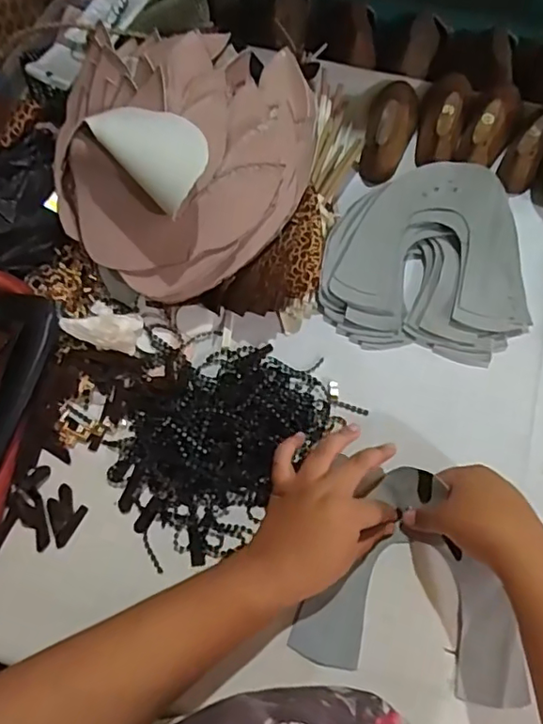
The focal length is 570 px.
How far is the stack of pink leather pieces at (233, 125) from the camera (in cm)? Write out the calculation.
Endpoints: (184, 33), (184, 302)
Real span ≈ 23.6 cm
Apparent span = 302 − 33 = 269 px
Distance = focal length × real span ÷ apparent span = 570 × 23.6 ÷ 269 = 50.0 cm
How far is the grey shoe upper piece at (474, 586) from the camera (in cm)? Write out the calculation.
Endpoints: (286, 643), (521, 643)
Real span ≈ 18.0 cm
Apparent span = 521 − 286 = 235 px
Distance = focal length × real span ÷ apparent span = 570 × 18.0 ÷ 235 = 43.7 cm
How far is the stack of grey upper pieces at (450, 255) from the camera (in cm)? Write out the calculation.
Endpoints: (318, 290), (525, 290)
Real span ≈ 19.6 cm
Apparent span = 525 − 318 = 207 px
Distance = focal length × real span ÷ apparent span = 570 × 19.6 ÷ 207 = 54.0 cm
